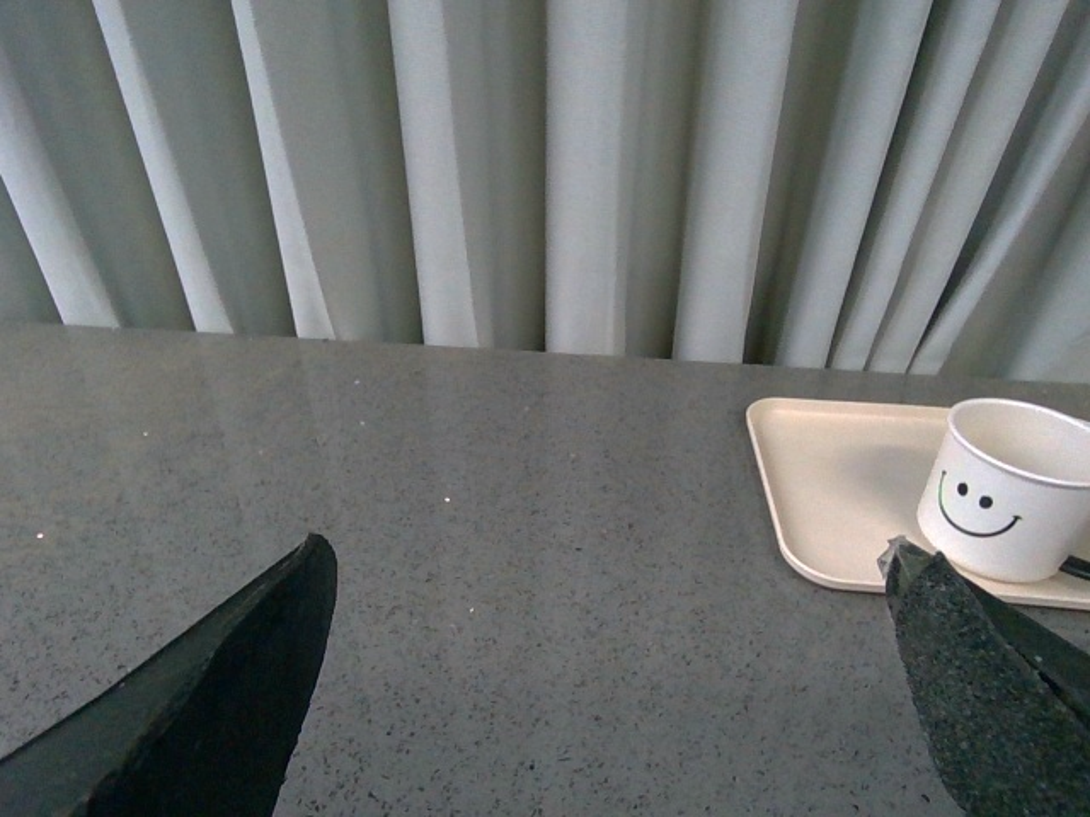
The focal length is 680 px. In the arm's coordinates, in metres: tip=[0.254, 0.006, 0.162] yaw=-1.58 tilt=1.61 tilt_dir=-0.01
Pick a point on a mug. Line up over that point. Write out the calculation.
Mug: at (1009, 496)
Going straight down, the gripper lands: below the picture
Offset right in the picture ≈ 0.262 m
Offset up in the picture ≈ 0.241 m
Picture right, in the arm's axes = (cos(yaw), sin(yaw)) = (cos(-1.58), sin(-1.58)) = (-0.009, -1.000)
Picture up, in the arm's axes = (-sin(yaw), cos(yaw)) = (1.000, -0.009)
Move = offset right × picture right + offset up × picture up = 0.262 × (-0.009, -1.000) + 0.241 × (1.000, -0.009) = (0.239, -0.264) m
Goal = tip + move = (0.254, 0.006) + (0.239, -0.264) = (0.493, -0.258) m
Length of the move = √(0.239² + (-0.264)²) = 0.356 m
Lined up already (within 0.02 m)? 0.356 ≥ 0.02, so no
